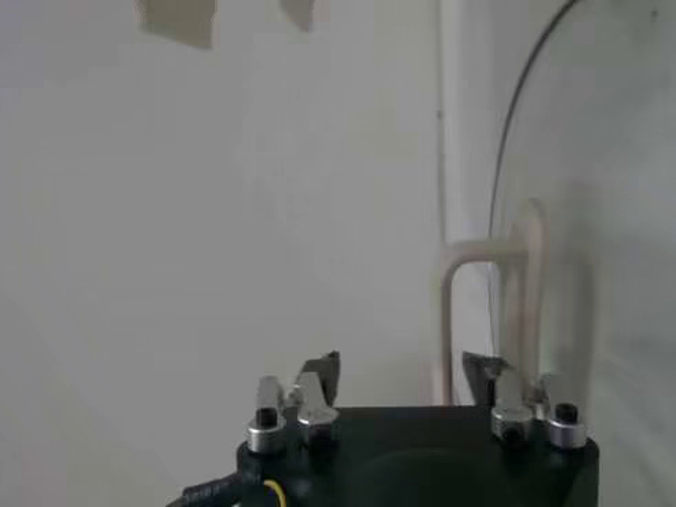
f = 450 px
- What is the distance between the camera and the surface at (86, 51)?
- about 55.1 cm
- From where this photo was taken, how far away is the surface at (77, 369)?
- about 63.1 cm
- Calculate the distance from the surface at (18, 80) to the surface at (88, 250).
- about 21.3 cm
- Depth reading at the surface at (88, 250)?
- about 59.7 cm
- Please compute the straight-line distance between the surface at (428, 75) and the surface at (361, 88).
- about 8.1 cm
